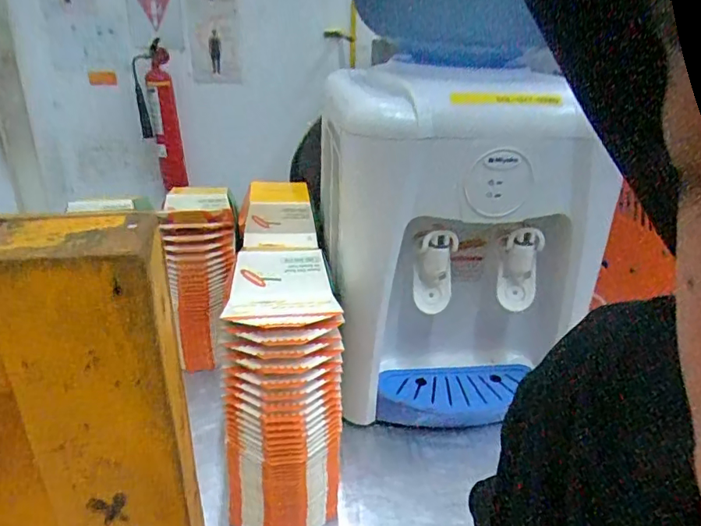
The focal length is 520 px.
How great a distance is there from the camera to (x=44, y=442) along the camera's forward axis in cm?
20.1

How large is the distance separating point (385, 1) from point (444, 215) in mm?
229

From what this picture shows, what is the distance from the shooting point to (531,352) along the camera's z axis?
0.696 meters

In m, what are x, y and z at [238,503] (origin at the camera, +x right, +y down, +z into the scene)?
(-0.108, 0.234, 0.506)

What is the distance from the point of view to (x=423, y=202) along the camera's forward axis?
52.5 centimetres

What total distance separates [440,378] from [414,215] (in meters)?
0.241

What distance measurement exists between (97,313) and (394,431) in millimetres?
521

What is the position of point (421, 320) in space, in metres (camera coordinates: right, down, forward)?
(0.087, 0.070, 0.639)

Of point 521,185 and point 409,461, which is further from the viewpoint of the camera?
point 409,461

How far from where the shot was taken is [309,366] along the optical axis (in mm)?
448

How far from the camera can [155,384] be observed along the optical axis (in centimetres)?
20.1

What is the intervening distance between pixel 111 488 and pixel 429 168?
39.0 cm

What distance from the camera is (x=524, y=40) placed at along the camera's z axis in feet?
1.902

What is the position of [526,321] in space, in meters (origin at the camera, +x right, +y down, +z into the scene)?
(0.228, 0.076, 0.673)

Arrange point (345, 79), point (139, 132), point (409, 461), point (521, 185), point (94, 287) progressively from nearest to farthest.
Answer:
1. point (94, 287)
2. point (521, 185)
3. point (409, 461)
4. point (345, 79)
5. point (139, 132)

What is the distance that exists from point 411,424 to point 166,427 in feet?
1.565

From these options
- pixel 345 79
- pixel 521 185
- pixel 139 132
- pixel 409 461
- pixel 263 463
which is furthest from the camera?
pixel 139 132

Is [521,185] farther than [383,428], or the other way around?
[383,428]

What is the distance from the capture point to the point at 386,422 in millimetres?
649

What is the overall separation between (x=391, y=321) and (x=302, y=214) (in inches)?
10.38

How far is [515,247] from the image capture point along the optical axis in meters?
0.579

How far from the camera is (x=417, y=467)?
60.3 centimetres
